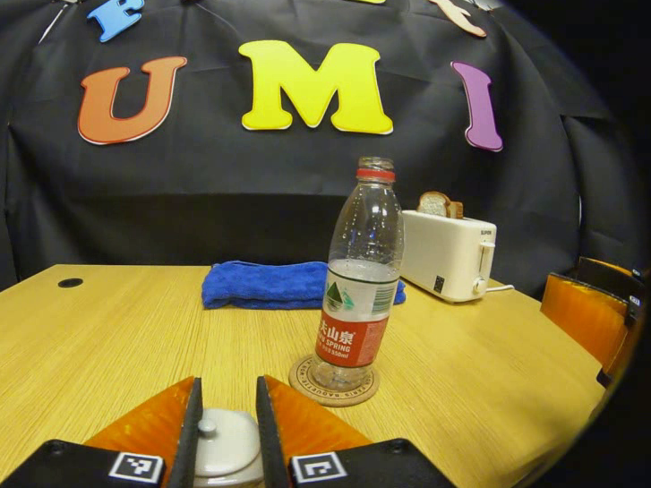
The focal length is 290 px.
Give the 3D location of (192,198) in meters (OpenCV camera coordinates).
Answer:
(-0.274, -0.115, 0.553)

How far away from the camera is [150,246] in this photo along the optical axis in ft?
1.831

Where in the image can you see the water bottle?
[361,279]

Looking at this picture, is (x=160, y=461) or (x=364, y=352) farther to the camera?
(x=364, y=352)

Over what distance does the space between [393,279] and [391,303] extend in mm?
25

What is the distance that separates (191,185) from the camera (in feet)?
1.799

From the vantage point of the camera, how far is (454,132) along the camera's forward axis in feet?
2.084

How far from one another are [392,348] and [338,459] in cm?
28.8

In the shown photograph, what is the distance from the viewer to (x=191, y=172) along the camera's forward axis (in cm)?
54.7

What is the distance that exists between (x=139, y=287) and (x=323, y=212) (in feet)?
1.358

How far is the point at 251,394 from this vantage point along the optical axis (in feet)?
0.727

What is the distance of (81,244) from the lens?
20.40 inches

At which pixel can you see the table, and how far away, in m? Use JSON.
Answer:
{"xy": [38, 359], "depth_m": 0.163}

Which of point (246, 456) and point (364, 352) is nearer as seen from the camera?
point (246, 456)

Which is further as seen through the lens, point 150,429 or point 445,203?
point 445,203

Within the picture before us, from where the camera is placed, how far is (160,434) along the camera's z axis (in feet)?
0.233

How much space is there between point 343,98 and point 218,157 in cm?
32.8

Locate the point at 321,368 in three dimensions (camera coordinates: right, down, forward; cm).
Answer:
(0.3, 12.2, 23.2)

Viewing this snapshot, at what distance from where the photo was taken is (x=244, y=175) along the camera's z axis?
22.45 inches
